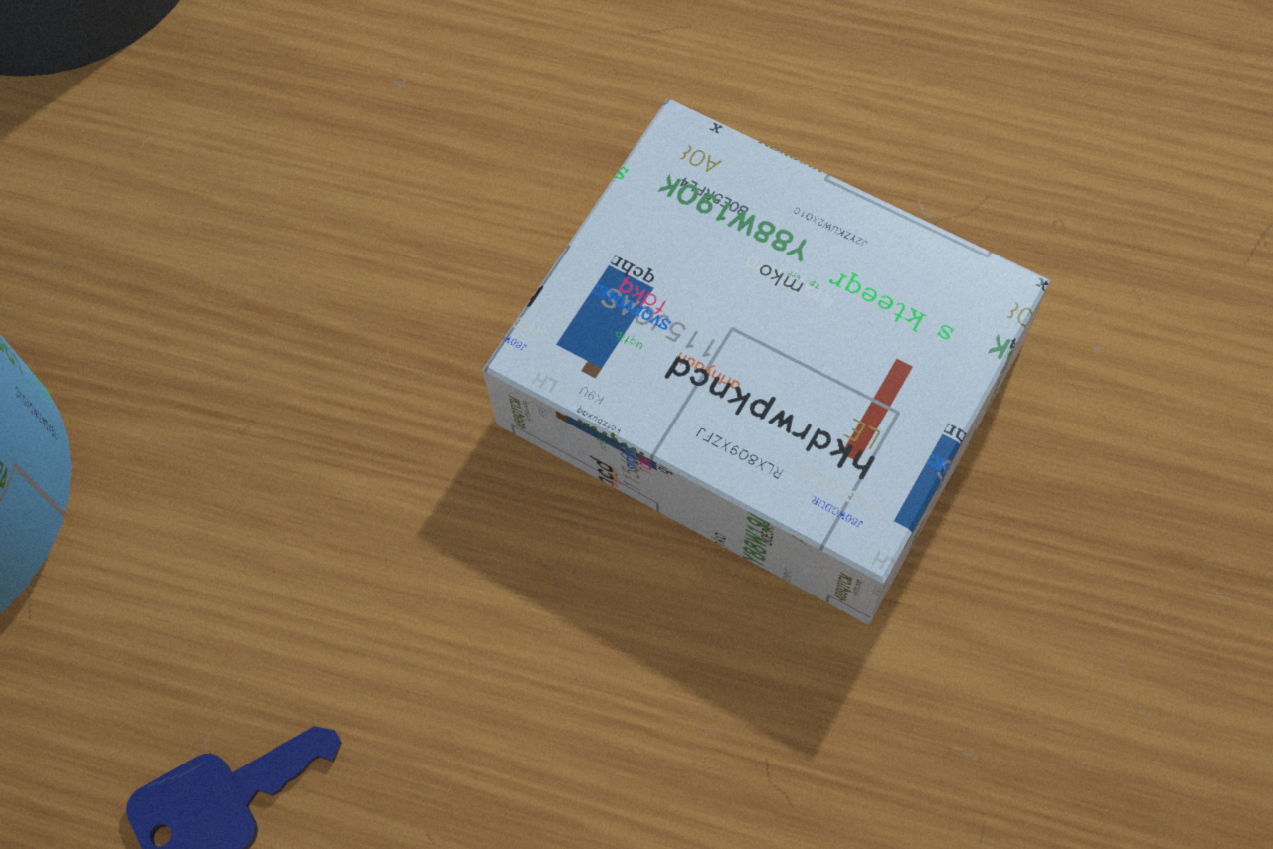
[INFO] the key located at (221,794) camera depth: 31.0 centimetres.
[INFO] the box located at (765,355) distance to camera: 31.5 centimetres.
[INFO] depth reading for pixel (950,484): 33.3 centimetres.
[INFO] estimated depth of pixel (981,390): 31.1 centimetres.
[INFO] camera-to-pixel (588,388) distance: 31.3 centimetres.
[INFO] distance between the key located at (221,794) and the box located at (765,355): 13.1 centimetres.
[INFO] line length pixel (981,390) to pixel (849,563): 4.3 centimetres.
[INFO] pixel (663,741) z distance from camera: 31.4 centimetres.
